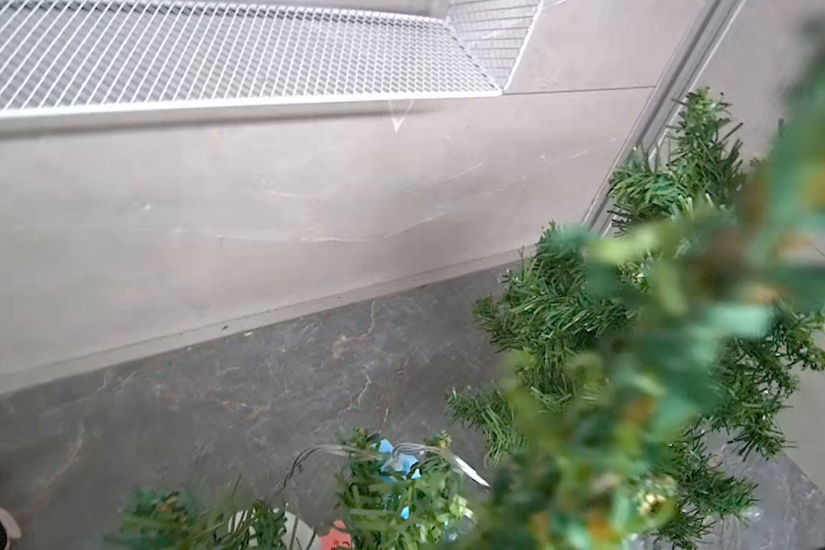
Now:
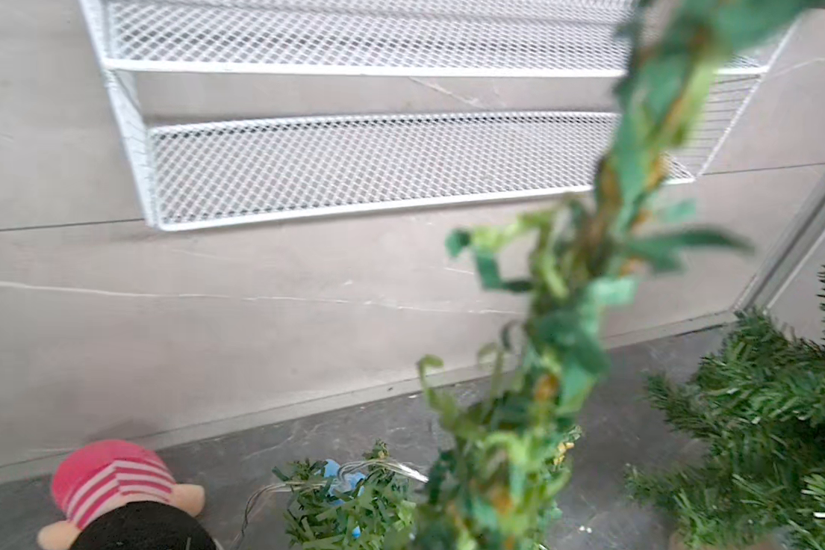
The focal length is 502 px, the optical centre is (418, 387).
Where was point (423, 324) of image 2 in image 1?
[251, 255]
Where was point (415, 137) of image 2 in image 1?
[190, 30]
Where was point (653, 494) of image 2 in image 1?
[472, 413]
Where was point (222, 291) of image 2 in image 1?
out of view
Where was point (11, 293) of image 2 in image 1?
out of view
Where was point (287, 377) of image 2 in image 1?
[93, 320]
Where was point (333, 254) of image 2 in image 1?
[119, 173]
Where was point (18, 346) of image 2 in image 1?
out of view
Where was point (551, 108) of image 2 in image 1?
[357, 7]
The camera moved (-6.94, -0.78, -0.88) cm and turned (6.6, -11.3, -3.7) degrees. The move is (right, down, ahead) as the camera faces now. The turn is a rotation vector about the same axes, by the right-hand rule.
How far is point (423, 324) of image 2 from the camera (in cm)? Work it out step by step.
In image 1: (251, 255)
Lens distortion: small, but non-square pixels can throw off triangulation
Depth by eye ≈ 59.4 cm
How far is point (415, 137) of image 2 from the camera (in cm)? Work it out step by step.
In image 1: (190, 30)
Lens distortion: small, but non-square pixels can throw off triangulation
Depth by eye ≈ 40.5 cm
